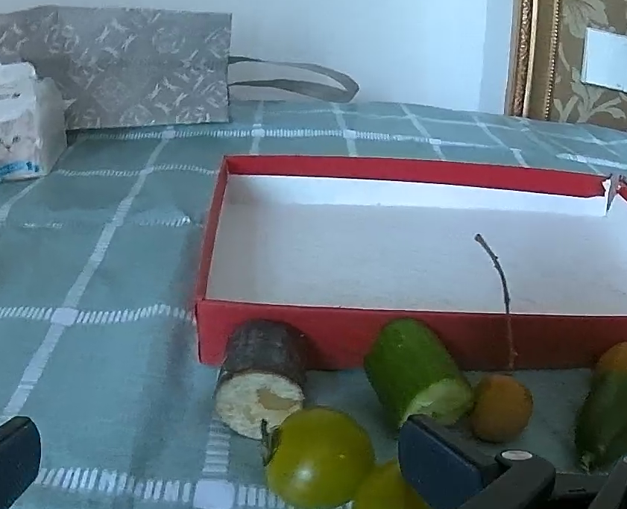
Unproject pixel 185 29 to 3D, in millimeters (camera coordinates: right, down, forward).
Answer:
(-120, -226, 514)

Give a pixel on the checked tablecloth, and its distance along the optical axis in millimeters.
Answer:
(92, 270), 299 millimeters

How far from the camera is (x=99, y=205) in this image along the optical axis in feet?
1.233

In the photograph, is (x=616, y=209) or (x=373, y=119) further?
(x=373, y=119)

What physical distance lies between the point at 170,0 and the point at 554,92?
59.4 centimetres

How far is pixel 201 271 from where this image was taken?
0.243 metres

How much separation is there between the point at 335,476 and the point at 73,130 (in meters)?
0.487

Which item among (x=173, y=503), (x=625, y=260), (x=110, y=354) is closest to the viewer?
(x=173, y=503)

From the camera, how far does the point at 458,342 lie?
9.19 inches

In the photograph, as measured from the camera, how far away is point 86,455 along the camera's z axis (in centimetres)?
18.2

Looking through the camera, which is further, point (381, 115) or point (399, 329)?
point (381, 115)

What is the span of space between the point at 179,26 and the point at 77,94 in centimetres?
12.3

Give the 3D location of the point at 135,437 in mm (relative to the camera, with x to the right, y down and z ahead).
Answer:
(-66, 69, 194)

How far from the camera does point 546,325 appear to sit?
0.231 meters

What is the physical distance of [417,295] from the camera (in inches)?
11.60

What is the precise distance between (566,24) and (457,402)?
75.1 centimetres

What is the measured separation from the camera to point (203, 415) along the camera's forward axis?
0.209 metres

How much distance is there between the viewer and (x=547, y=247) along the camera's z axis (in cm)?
36.0
